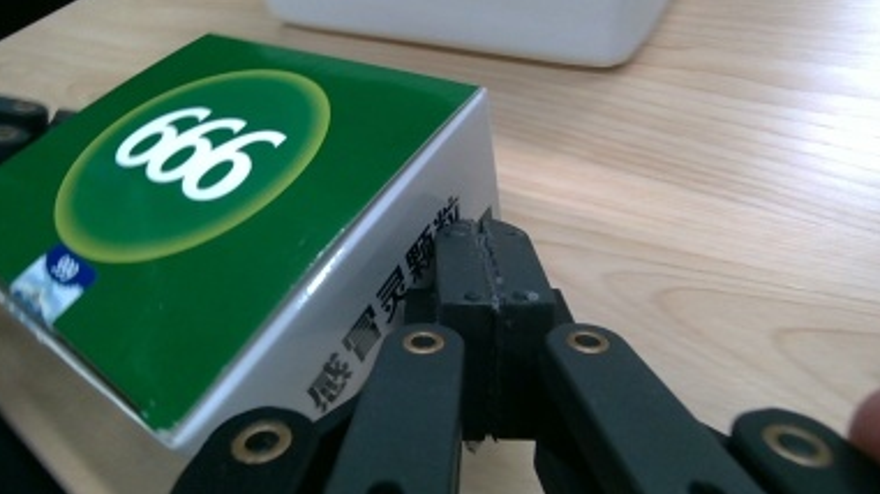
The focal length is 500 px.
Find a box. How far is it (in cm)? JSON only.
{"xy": [197, 236], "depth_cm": 10.1}
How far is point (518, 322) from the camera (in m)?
0.08
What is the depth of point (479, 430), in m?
0.08
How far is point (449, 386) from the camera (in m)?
0.06
